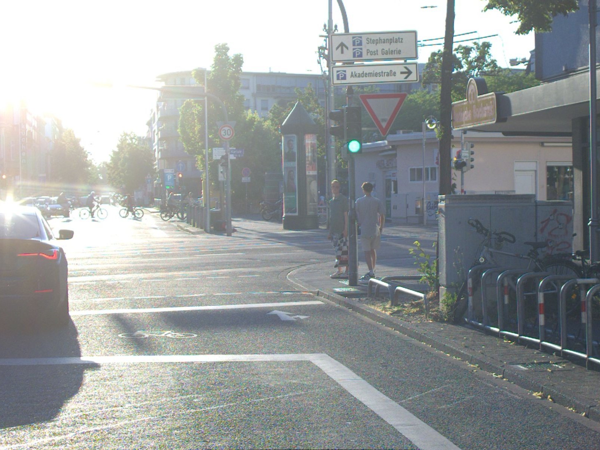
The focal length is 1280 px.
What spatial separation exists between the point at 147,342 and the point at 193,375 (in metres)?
2.62

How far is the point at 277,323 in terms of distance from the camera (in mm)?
16081

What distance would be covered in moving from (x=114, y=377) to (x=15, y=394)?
1.14 meters

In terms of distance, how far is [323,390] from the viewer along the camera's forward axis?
1055cm

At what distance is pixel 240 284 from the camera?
23.4m

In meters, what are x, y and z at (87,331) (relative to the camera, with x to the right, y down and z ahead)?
(-2.47, 1.23, 14.90)

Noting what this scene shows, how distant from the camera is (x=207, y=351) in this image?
43.2 feet

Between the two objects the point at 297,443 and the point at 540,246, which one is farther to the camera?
the point at 540,246

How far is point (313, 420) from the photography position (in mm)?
9154

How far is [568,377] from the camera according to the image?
35.2 ft

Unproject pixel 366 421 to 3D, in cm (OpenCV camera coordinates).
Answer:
(46, 136, 894)

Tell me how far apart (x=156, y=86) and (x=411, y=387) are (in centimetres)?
3872

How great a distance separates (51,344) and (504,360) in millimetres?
4876

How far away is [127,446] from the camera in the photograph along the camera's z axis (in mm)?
7970

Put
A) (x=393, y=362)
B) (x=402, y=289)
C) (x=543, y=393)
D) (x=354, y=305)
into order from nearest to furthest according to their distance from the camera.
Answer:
(x=543, y=393), (x=393, y=362), (x=354, y=305), (x=402, y=289)

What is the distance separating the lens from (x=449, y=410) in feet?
31.0

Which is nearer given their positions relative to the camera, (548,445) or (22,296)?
(548,445)

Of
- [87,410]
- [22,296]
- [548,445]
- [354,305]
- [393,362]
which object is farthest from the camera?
[354,305]

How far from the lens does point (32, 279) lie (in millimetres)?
14394

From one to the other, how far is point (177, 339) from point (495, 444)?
649 cm

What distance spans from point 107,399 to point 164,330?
5.18 metres

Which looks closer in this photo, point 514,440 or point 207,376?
point 514,440

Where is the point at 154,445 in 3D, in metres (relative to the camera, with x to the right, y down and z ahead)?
(-0.91, 1.37, 8.06)
